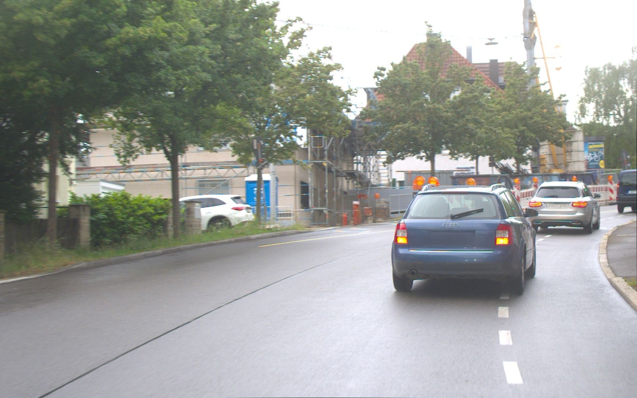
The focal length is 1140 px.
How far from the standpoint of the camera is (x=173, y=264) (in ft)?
71.3

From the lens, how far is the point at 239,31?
93.0ft

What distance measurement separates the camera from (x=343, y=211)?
5142 cm

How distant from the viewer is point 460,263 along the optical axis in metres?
13.9

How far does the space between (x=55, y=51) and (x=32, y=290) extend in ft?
16.4

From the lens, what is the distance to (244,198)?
40.9 metres

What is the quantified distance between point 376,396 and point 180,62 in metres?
14.3

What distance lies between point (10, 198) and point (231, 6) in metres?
7.08

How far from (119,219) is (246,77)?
682 centimetres

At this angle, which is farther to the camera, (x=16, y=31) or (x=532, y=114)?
(x=532, y=114)

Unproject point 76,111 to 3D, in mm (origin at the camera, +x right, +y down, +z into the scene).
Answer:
(-5078, -1749, 24012)

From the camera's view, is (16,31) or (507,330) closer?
(507,330)

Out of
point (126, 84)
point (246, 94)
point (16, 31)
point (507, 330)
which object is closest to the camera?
point (507, 330)

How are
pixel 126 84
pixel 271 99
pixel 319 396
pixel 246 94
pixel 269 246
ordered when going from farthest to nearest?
pixel 271 99
pixel 246 94
pixel 269 246
pixel 126 84
pixel 319 396

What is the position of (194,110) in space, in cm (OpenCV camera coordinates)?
(-297, -206, 2779)

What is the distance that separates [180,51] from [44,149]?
3.98m

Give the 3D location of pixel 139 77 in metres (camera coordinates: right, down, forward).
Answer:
(-3.28, -2.16, 21.04)

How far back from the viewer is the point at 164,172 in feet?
168

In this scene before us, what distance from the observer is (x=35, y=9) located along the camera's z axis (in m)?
19.9

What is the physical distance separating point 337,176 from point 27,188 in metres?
32.3

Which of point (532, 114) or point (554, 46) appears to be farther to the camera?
point (554, 46)

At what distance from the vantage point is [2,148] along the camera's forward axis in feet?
75.1

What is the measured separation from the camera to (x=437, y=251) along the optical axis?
14.0 metres
